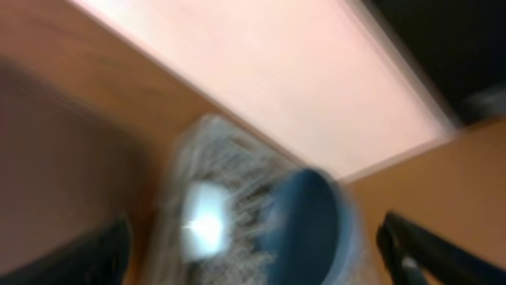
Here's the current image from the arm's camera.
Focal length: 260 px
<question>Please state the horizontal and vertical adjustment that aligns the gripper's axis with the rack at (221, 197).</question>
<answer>left by 45 millimeters and down by 165 millimeters</answer>
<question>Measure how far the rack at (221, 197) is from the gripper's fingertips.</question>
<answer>297 millimeters</answer>
